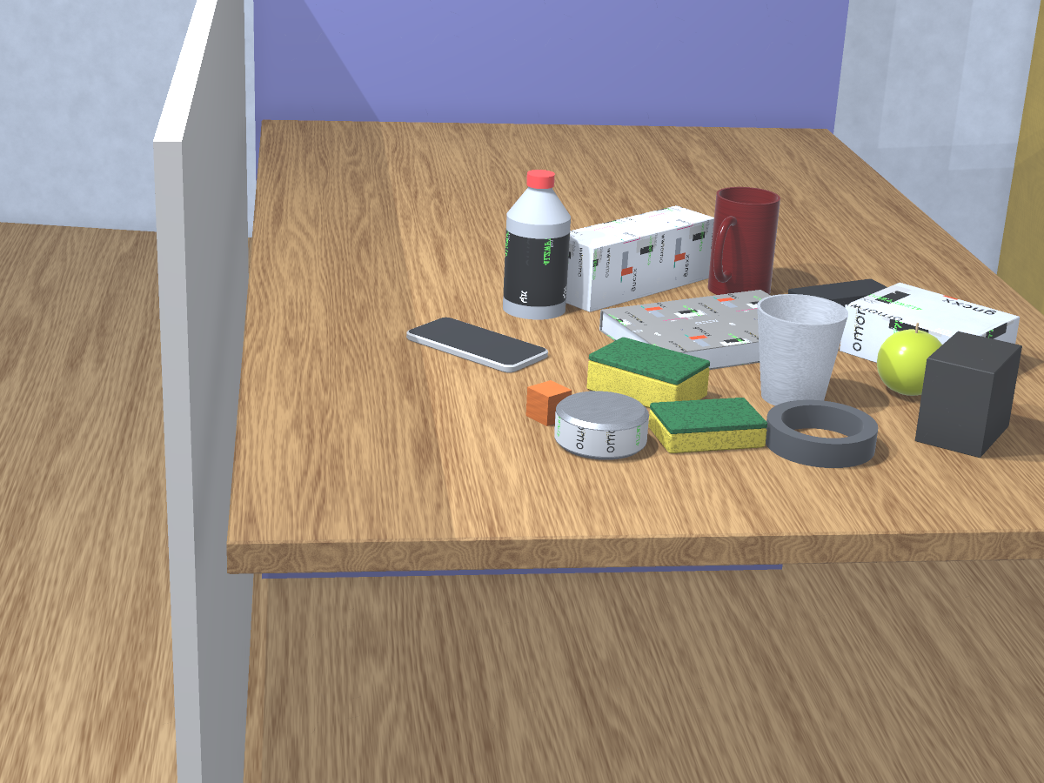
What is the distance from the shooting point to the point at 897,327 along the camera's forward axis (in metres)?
1.757

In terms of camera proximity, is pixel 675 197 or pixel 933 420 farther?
pixel 675 197

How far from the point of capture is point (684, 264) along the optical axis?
1.978 metres

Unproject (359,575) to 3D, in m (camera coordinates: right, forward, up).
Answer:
(-0.283, 2.965, -0.321)

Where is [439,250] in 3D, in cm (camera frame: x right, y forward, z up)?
(-10.0, 207.3, 17.2)

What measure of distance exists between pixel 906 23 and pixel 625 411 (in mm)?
3134

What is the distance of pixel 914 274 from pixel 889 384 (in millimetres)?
415

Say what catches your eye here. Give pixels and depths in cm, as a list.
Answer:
- box [638, 257]: 191.7 cm

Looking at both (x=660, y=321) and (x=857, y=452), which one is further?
(x=660, y=321)

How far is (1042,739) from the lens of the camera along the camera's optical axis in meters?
2.596

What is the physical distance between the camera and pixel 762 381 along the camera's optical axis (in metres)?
1.673

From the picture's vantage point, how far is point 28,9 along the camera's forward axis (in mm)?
4513

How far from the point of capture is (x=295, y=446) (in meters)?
1.526

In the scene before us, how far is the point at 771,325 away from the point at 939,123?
3.049 meters

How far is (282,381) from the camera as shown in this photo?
166.5 cm

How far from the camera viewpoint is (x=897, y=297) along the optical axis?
182.0cm

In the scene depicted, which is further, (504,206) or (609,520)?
(504,206)

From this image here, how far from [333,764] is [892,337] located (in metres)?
1.155
